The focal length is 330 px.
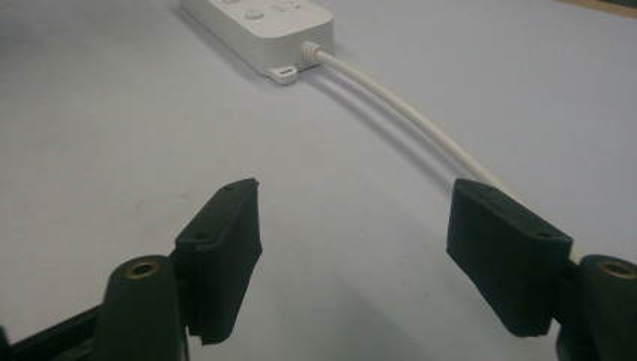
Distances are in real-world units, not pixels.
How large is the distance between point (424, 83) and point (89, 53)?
0.28 meters

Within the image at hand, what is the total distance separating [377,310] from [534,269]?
0.244 ft

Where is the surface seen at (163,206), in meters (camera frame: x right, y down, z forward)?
(-0.078, 0.013, 0.164)

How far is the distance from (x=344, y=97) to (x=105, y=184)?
0.15 meters

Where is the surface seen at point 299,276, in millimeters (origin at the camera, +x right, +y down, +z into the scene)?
(-8, 41, 139)

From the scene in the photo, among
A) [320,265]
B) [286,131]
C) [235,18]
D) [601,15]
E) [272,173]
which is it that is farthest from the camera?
[601,15]

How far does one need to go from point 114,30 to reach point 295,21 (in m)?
0.19

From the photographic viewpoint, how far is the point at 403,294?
0.13m

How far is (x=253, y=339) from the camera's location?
0.398 ft

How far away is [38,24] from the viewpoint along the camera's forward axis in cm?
31.5

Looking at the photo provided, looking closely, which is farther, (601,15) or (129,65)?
(601,15)

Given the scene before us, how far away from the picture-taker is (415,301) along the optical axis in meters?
0.13

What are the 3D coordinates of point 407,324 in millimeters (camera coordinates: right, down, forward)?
(34, 55, 125)

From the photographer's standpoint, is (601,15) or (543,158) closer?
(543,158)

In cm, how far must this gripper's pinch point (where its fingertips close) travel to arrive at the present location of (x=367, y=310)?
4.9

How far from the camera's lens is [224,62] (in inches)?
10.35

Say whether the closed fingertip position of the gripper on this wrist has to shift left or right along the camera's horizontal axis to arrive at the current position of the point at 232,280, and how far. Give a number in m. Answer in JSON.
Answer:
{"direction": "left", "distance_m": 0.028}

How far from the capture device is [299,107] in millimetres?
220

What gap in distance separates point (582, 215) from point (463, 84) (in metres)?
0.12

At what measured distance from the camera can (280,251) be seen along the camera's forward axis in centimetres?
14.6

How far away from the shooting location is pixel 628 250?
145mm

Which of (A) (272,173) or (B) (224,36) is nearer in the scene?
(A) (272,173)

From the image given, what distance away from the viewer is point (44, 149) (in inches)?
7.61

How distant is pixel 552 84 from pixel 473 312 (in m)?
0.20

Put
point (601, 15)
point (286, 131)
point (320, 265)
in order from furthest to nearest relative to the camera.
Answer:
point (601, 15) → point (286, 131) → point (320, 265)

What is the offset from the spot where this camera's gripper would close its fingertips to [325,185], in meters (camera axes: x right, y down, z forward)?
(-0.005, -0.004, 0.061)

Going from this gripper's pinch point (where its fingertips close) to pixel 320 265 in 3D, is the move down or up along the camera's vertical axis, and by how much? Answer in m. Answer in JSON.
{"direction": "down", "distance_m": 0.030}
